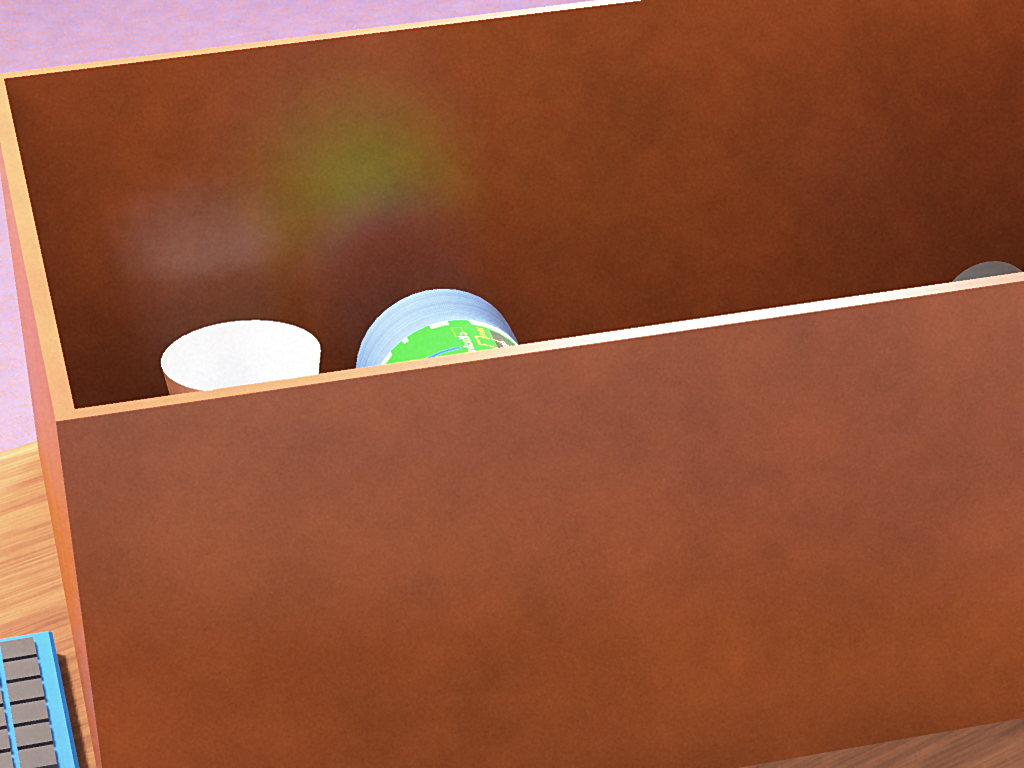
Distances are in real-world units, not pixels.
Distance of point [701, 134] relative to point [0, 237]? No need to be exact. Tell me briefly.
Somewhere around 2.4 m.
I need the depth offset of point [0, 237] relative to point [701, 134], please. No need to be exact. Tell me briefly.
2.3 m farther.
Is point [354, 522] more distant from the camera than 0.5 m? Answer yes or no.
Yes.
How far is point [725, 618] from me, looking through this camera? No need to be exact. Tell me briefly.
Somewhere near 1.2 m.
How far would I have to move to get from point [561, 1] to point [530, 706] in a straight line? No need to be exact. Tell me briefly.
approx 3.5 m
Is point [561, 1] more in the foreground than point [486, 505]? Answer yes or no.
No.
